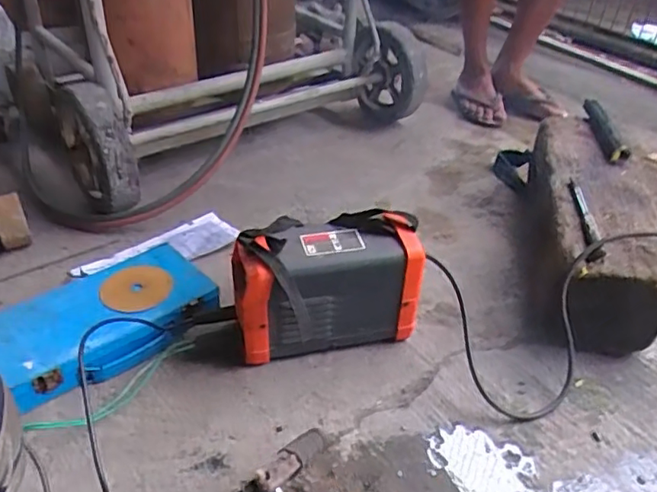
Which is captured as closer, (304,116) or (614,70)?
(304,116)

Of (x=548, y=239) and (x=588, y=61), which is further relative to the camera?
(x=588, y=61)

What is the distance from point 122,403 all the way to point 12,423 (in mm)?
445

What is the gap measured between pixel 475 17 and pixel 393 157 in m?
0.48

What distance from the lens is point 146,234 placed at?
3.395ft

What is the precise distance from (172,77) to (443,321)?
66.3cm

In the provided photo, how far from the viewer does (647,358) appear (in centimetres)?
84.1

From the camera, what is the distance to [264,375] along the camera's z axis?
0.79 metres

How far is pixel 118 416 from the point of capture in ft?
2.37

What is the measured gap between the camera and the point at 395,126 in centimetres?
145.2

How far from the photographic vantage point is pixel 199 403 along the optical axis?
0.75 m

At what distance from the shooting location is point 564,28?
85.07 inches

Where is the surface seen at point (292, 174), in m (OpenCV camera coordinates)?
(-0.079, -0.156, 1.269)

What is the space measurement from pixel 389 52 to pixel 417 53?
112 millimetres

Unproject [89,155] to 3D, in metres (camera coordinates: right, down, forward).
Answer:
(-0.400, -0.151, 0.973)

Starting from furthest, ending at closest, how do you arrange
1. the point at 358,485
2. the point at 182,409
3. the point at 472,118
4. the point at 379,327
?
the point at 472,118 > the point at 379,327 > the point at 182,409 > the point at 358,485

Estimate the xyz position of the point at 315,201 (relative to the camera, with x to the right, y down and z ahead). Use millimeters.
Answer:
(-25, -90, 1174)

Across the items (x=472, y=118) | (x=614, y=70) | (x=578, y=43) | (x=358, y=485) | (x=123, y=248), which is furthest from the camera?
(x=578, y=43)

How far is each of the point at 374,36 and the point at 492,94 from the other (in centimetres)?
37.7

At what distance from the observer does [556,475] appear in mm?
688

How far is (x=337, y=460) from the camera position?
688 millimetres

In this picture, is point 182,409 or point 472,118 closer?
point 182,409

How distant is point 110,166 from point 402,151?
689 millimetres
